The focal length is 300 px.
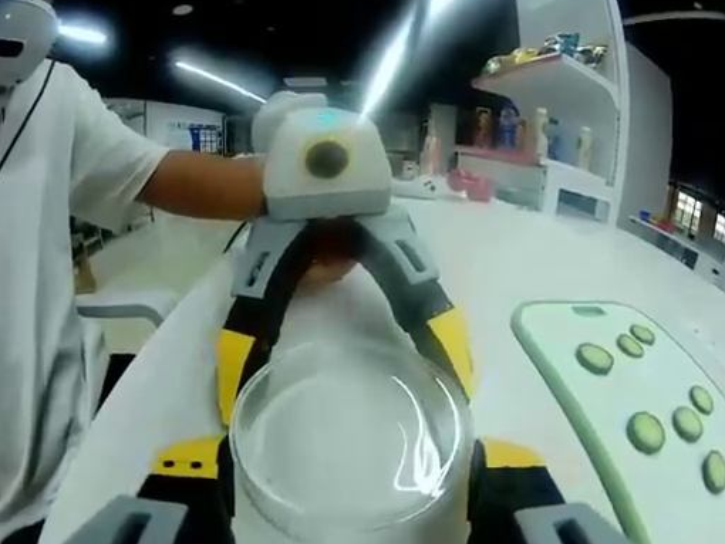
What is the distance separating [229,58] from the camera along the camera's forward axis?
12.577 feet

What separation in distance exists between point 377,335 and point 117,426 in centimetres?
17.5

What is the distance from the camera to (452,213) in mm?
584

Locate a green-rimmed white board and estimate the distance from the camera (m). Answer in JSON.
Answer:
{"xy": [550, 333], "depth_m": 0.195}

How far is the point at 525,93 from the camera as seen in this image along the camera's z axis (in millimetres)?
1002

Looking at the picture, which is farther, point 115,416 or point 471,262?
point 471,262

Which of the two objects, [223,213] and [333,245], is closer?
[333,245]

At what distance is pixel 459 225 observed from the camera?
49.6 cm

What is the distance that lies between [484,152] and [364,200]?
3.500 feet

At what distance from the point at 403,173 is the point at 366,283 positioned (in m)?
0.970

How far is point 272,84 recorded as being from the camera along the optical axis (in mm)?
5228

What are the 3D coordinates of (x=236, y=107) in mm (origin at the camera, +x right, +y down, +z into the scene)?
(-2781, -3796, 5607)

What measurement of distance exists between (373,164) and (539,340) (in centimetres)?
16.6

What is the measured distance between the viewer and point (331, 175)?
0.162 metres

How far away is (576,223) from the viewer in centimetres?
68.9

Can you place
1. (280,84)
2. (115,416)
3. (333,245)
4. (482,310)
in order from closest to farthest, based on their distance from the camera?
(115,416)
(333,245)
(482,310)
(280,84)

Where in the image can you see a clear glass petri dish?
[351, 433]

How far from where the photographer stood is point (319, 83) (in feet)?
17.869

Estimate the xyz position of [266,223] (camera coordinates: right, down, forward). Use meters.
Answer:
(-0.062, -0.032, 0.186)
